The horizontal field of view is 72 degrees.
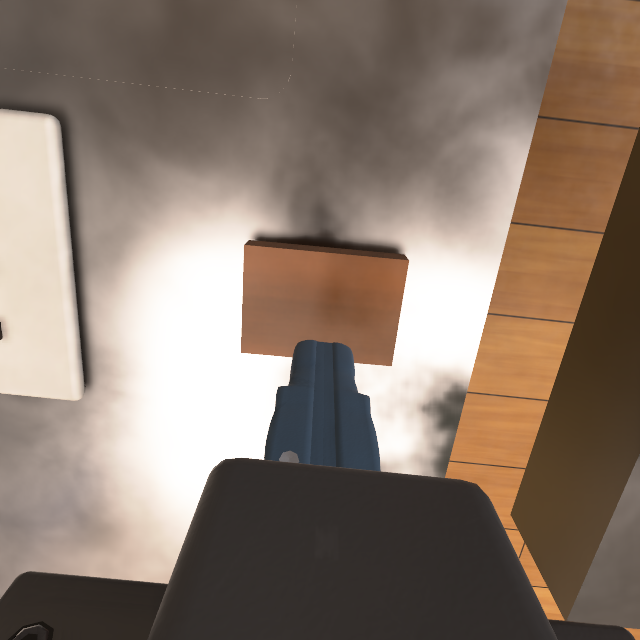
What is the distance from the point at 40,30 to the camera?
0.552 feet

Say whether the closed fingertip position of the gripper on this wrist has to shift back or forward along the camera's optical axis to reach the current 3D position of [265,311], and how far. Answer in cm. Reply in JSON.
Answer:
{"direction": "forward", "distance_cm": 2.6}

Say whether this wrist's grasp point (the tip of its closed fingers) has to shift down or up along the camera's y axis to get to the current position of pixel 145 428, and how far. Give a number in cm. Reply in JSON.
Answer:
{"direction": "down", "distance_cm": 4.1}

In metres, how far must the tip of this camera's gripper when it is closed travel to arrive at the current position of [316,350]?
0.013

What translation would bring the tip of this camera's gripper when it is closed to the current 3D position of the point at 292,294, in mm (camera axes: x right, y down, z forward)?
(-13, -27, 23)

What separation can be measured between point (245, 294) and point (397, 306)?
0.067 meters

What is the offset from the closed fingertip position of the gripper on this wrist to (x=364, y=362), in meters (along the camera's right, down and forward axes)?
(0.020, 0.004, 0.034)

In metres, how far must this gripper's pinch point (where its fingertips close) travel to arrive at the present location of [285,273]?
0.044

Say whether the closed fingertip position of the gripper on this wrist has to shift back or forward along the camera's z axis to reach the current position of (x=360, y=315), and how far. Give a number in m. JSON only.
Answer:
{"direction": "forward", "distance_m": 0.026}

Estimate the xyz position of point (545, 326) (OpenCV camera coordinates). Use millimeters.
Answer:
(606, 17, 1176)

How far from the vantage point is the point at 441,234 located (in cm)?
19.3

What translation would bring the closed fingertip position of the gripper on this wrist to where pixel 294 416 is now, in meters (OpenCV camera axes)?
(-0.007, 0.009, -0.054)

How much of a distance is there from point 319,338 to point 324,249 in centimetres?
4.0

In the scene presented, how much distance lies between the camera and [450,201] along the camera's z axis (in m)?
0.188

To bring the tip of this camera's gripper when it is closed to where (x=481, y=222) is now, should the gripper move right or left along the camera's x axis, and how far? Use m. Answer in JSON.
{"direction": "right", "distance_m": 0.070}

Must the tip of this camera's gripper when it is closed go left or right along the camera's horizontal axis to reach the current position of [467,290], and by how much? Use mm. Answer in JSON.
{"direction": "right", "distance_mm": 67}

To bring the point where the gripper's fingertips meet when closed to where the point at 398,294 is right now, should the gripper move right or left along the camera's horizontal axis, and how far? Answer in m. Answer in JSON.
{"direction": "right", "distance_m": 0.033}

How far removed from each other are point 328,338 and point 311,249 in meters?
0.041

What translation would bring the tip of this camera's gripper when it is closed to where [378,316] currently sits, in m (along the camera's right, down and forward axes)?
(0.025, -0.017, 0.026)

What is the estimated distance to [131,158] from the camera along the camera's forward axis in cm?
18.4
